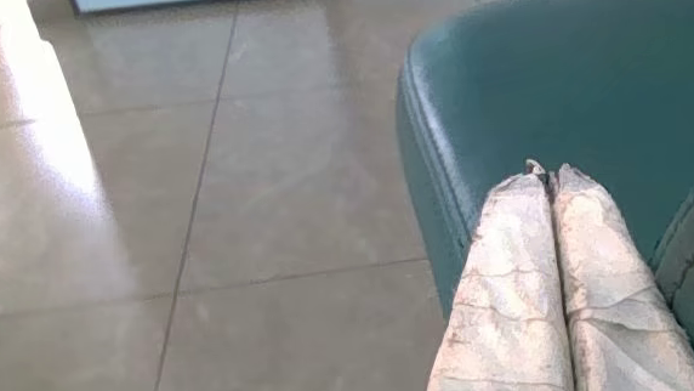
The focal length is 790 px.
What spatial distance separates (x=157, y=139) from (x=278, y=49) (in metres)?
0.375

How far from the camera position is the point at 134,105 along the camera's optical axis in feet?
5.399

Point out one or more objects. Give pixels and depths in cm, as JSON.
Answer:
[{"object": "tiled floor", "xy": [69, 219], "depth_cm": 136.2}]

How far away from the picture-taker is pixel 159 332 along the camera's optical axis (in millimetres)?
1113

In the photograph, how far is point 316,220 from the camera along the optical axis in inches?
50.06

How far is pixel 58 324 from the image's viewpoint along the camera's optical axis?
1.157m

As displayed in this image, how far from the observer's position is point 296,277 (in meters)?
1.164

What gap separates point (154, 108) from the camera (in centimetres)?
162.6

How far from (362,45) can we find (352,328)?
83.1 centimetres

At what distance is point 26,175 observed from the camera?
58.73 inches

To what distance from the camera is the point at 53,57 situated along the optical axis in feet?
6.172

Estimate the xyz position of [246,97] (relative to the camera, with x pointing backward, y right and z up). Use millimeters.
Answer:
(-1617, -186, 191)

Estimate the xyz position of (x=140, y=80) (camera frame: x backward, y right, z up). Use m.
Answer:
(-1.730, -0.413, 0.234)
